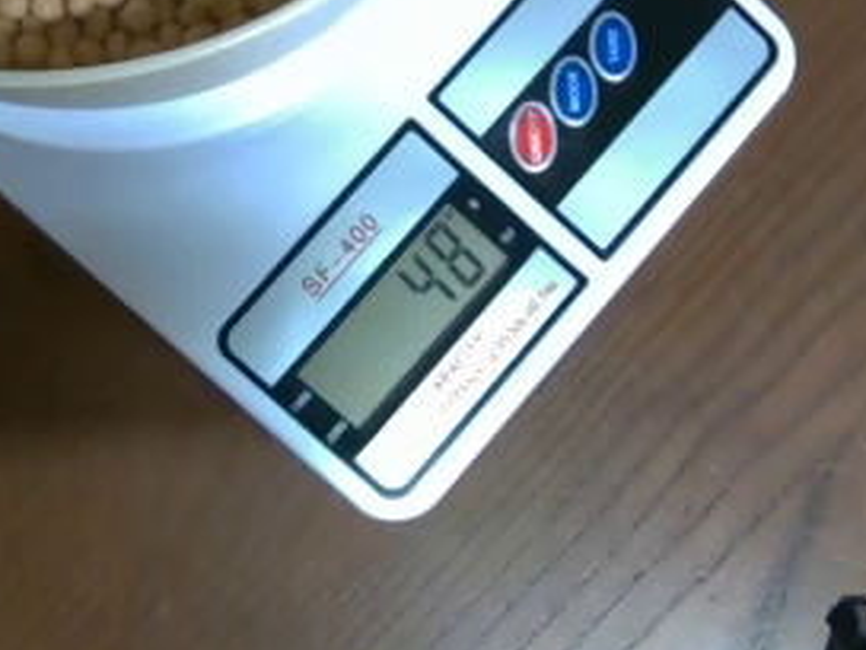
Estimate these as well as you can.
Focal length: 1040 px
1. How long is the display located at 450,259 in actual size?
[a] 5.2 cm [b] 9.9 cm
a
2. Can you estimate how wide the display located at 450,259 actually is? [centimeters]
1.9 cm
